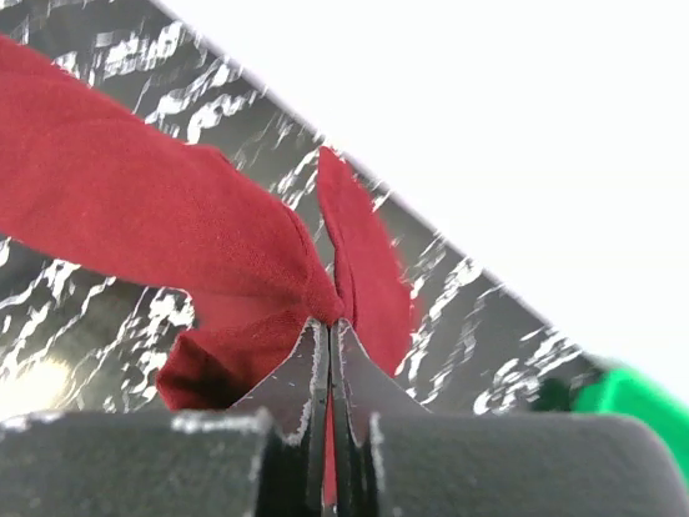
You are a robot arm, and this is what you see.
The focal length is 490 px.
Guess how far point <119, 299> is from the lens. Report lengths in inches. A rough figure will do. Around 19 in.
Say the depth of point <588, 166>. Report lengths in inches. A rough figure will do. Approximately 15 in.
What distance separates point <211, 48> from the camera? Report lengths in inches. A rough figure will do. Its depth is about 23 in.
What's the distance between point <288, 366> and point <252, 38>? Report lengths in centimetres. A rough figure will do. It's about 52 cm.
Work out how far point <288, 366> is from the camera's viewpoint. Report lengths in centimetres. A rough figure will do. 10 cm, roughly.
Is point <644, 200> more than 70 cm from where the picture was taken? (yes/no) no
